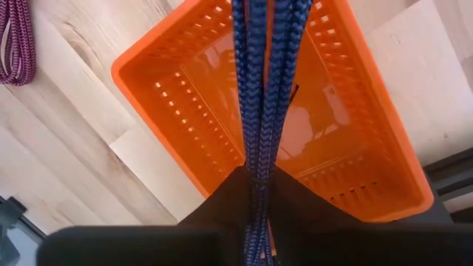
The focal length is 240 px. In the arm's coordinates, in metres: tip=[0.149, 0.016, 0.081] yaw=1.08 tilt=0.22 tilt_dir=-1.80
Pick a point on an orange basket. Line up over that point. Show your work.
Orange basket: pixel (347, 154)
Where the gripper would land: (257, 175)
Gap right in the image ≈ 0.060 m
Gap up in the image ≈ -0.028 m (measured parallel to the ground, though from here the point appears above the landing spot)
Image right, in the arm's axes = (cos(yaw), sin(yaw)) = (cos(1.08), sin(1.08)) = (0.471, 0.882)
Image up, in the arm's axes = (-sin(yaw), cos(yaw)) = (-0.882, 0.471)
Move = gap right * image right + gap up * image up = 0.060 * (0.471, 0.882) + (-0.028) * (-0.882, 0.471) = (0.053, 0.040) m
Goal = tip + move = (0.149, 0.016) + (0.053, 0.040) = (0.202, 0.056) m
Distance to move = sqrt(0.053^2 + 0.040^2) = 0.066 m
Lined up before moving (within 0.02 m)? 0.066 >= 0.02, so no
